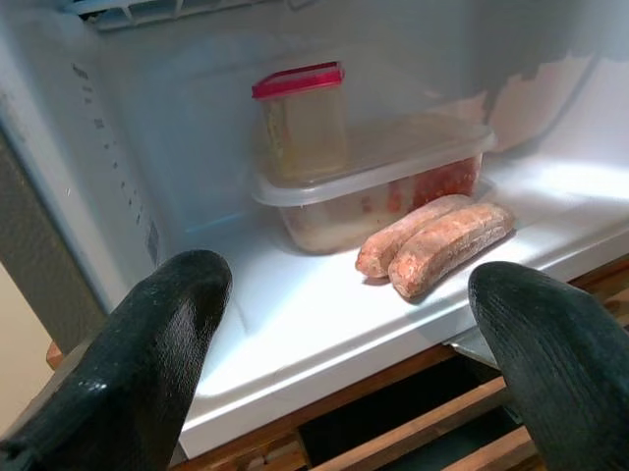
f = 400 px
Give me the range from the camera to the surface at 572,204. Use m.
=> 0.298
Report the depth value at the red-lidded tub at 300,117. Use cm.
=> 27.0
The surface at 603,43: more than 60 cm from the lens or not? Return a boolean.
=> False
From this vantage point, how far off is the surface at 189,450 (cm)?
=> 20.6
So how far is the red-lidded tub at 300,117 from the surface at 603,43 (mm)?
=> 229
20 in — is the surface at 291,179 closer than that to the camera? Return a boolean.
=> True
